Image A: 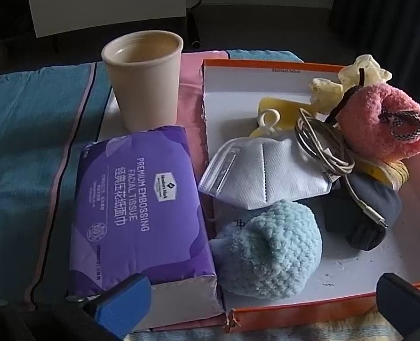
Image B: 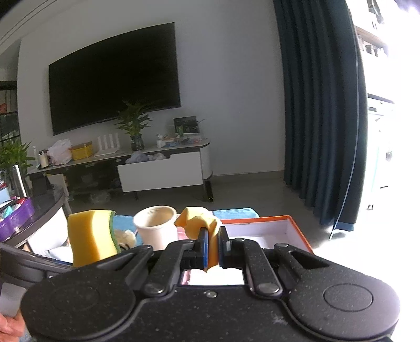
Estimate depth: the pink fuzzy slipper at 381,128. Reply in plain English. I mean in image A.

The pink fuzzy slipper at 381,128 lies at roughly 0.295 meters from the camera.

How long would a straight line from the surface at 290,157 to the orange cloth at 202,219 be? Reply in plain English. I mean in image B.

The distance separating the surface at 290,157 and the orange cloth at 202,219 is roughly 1.500 meters.

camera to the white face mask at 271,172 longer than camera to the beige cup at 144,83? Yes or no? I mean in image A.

no

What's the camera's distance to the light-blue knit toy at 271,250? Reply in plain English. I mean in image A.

The range from the camera to the light-blue knit toy at 271,250 is 0.224 meters.

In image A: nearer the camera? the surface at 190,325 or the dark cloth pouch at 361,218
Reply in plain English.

Depth-wise, of the surface at 190,325 and the dark cloth pouch at 361,218, the nearer is the surface at 190,325.

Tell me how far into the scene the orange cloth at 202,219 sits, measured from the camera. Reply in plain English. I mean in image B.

Along the camera's viewing axis, the orange cloth at 202,219 is 0.127 meters out.

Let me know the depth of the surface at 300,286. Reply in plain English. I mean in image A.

From where the picture was taken, the surface at 300,286 is about 0.238 meters away.

